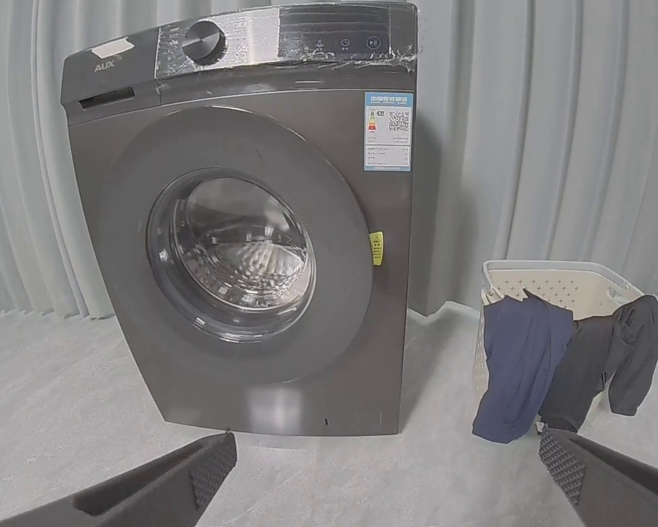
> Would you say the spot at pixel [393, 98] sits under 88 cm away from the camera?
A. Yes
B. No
A
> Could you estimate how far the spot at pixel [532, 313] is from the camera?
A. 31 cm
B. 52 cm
B
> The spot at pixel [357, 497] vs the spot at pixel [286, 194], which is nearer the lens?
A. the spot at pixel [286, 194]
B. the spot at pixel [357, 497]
A
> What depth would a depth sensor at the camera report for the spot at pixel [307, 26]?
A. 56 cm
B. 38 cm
B
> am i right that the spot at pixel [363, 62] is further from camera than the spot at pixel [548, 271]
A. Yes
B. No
B
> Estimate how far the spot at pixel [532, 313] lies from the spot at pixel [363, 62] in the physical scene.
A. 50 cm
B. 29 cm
A
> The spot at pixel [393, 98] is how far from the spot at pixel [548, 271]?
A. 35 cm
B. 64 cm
B
